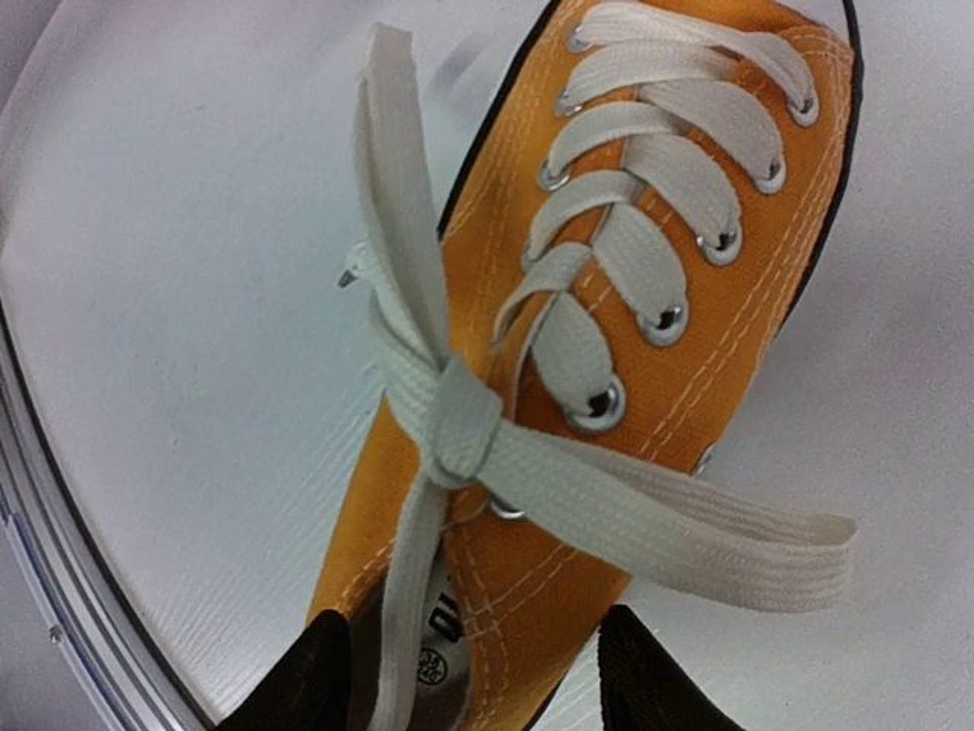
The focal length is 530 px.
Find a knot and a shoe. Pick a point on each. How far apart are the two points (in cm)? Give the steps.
Knot: at (464, 410), depth ≈ 6.5 cm
Shoe: at (572, 341), depth ≈ 7.3 cm
Offset across the image ≈ 1.7 cm
Depth offset = 7.3 − 6.5 = 0.8 cm
Distance = √(offset across the image² + depth offset²) = √(1.7² + 0.8²) = 1.9 cm
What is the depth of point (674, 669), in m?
0.07
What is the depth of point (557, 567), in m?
0.07
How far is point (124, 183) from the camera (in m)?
0.21
